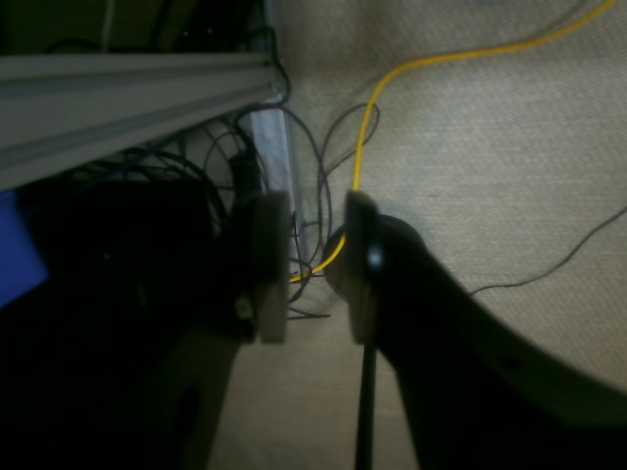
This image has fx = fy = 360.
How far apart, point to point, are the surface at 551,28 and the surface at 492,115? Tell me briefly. About 134mm, straight-line.
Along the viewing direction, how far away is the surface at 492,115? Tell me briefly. Maybe 571mm.
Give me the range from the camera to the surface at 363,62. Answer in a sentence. I'd say 571mm.
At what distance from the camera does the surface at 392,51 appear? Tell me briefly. 556mm or so.
